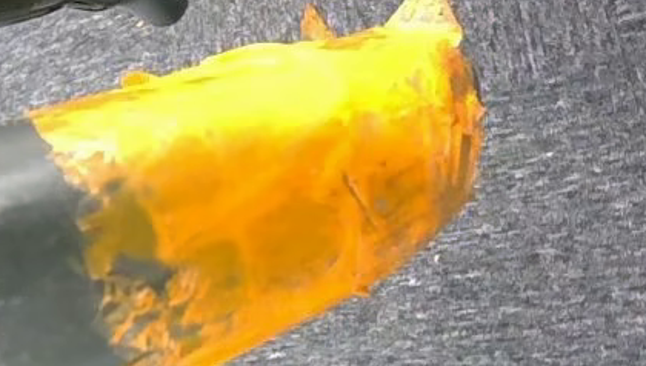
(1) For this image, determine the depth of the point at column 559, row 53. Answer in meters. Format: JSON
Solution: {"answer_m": 0.613}
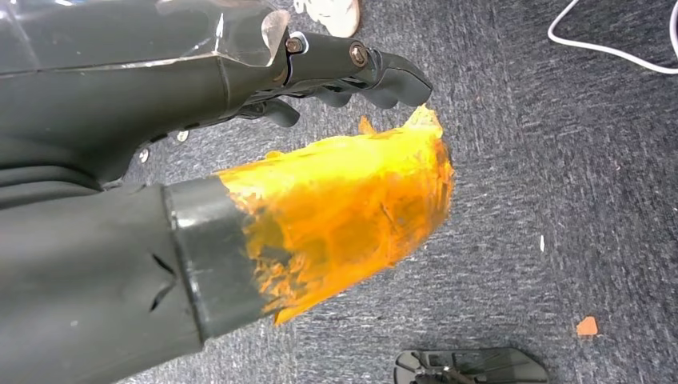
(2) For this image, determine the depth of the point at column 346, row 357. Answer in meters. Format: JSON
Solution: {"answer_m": 0.654}
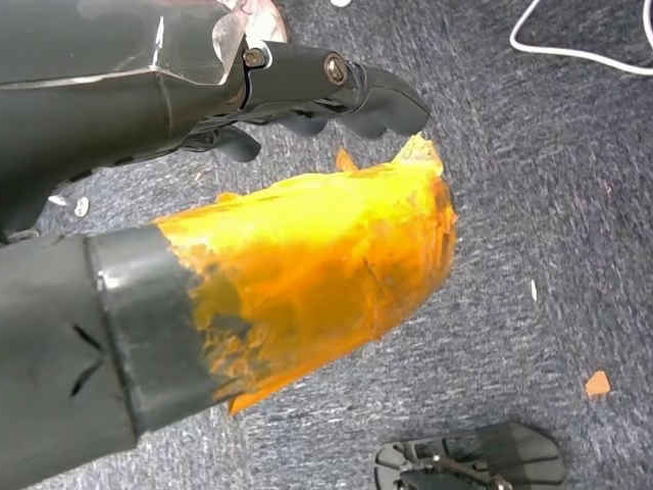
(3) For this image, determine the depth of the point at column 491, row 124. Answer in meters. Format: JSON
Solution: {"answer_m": 0.630}
